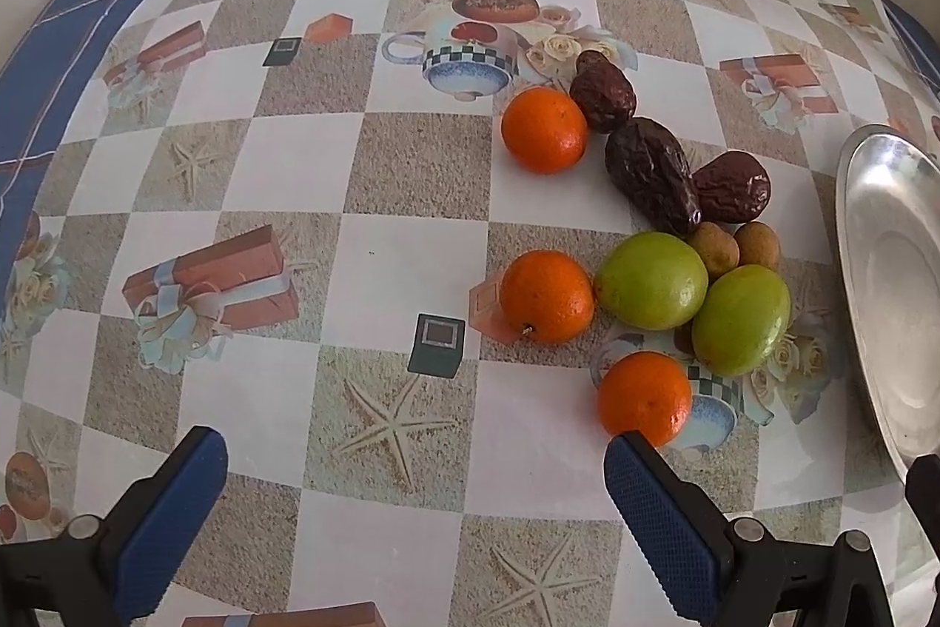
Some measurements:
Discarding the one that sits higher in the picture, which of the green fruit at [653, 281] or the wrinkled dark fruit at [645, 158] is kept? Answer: the green fruit
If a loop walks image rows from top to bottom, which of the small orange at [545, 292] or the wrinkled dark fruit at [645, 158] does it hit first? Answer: the wrinkled dark fruit
